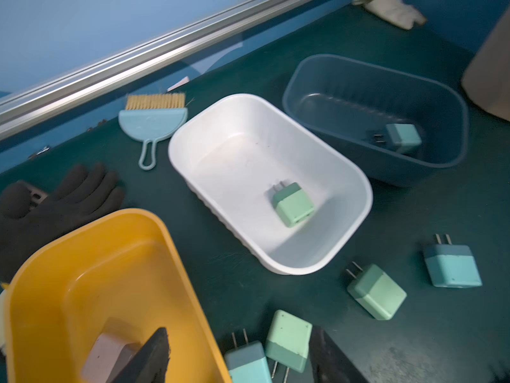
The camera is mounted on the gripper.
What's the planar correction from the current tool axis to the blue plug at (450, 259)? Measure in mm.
The gripper should go 247 millimetres right and 78 millimetres down.
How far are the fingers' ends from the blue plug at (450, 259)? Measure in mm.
Close to 291 millimetres.
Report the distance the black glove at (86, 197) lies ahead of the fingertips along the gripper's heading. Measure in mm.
The black glove at (86, 197): 205 millimetres.
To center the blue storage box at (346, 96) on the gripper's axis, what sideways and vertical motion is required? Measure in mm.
Shift 191 millimetres right and 76 millimetres up.
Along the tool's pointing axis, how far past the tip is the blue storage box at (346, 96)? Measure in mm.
Around 359 millimetres forward.
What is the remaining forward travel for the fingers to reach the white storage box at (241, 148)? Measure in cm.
Estimated 28.2 centimetres.
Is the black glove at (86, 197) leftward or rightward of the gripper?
Easy: left.
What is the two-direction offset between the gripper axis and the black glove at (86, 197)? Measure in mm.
Go 210 millimetres left and 36 millimetres down.
